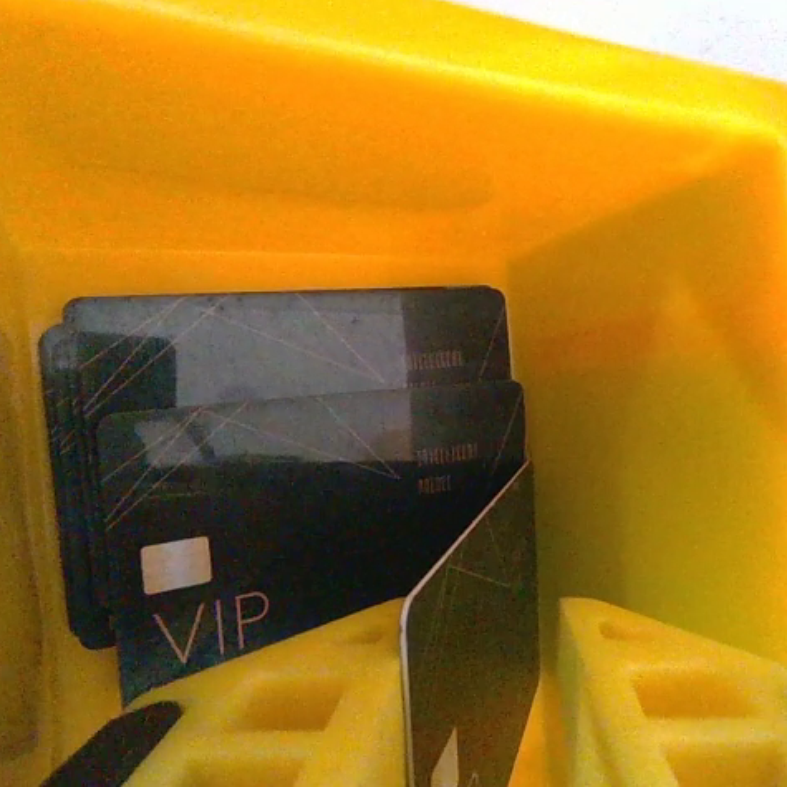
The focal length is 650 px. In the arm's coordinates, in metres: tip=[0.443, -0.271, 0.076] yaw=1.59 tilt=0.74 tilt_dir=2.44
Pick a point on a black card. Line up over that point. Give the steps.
Black card: pixel (482, 607)
Going straight down, the gripper lands at: (483, 627)
Error right in the picture ≈ 0.001 m
Error up in the picture ≈ 0.003 m
Picture right, in the arm's axes = (cos(yaw), sin(yaw)) = (cos(1.59), sin(1.59)) = (-0.019, 1.000)
Picture up, in the arm's axes = (-sin(yaw), cos(yaw)) = (-1.000, -0.019)
Move = error right × picture right + error up × picture up = 0.001 × (-0.019, 1.000) + 0.003 × (-1.000, -0.019) = (-0.003, 0.001) m
Target = tip + move = (0.443, -0.271) + (-0.003, 0.001) = (0.440, -0.270) m
Length of the move = √((-0.003)² + 0.001²) = 0.003 m
Lined up before moving (within 0.02 m)? 0.003 < 0.02, so yes
